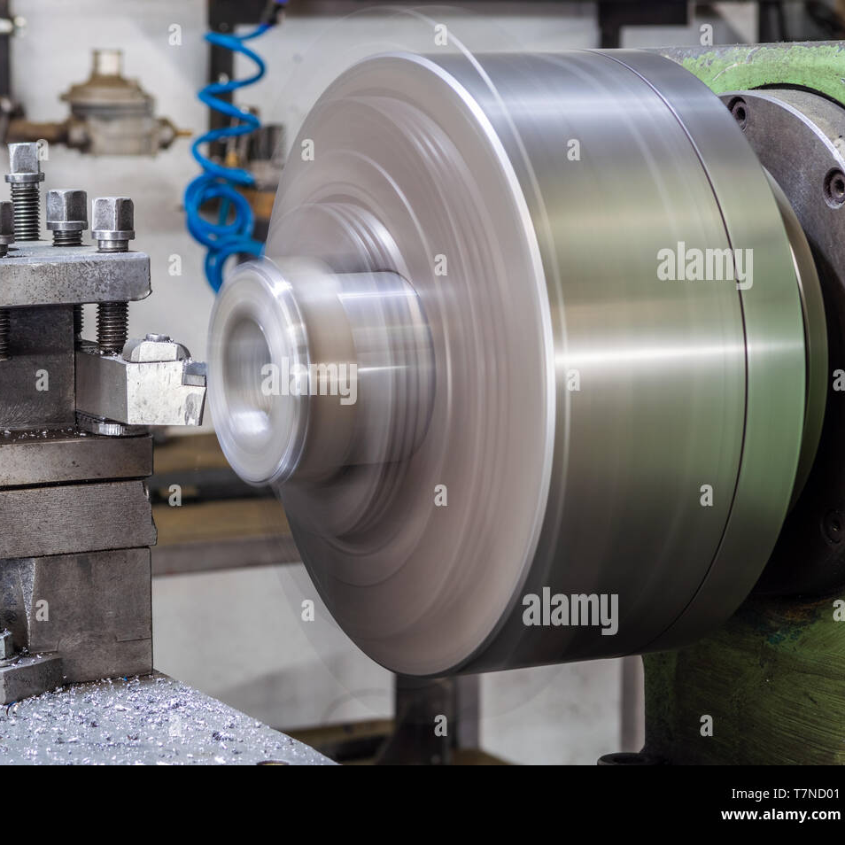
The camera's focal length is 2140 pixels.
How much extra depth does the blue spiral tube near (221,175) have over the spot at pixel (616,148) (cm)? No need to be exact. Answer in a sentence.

Depth difference is 101 centimeters.

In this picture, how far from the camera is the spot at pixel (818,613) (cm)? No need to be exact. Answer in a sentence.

I'd say 81 centimeters.

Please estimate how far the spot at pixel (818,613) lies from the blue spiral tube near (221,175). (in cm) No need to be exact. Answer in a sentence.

That's roughly 103 centimeters.

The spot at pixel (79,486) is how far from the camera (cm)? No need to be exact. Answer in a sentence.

Its depth is about 83 centimeters.

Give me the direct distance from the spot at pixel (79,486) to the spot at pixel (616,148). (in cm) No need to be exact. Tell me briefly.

~24 centimeters

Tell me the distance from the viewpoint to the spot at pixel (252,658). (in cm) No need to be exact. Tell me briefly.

229 centimeters or so.

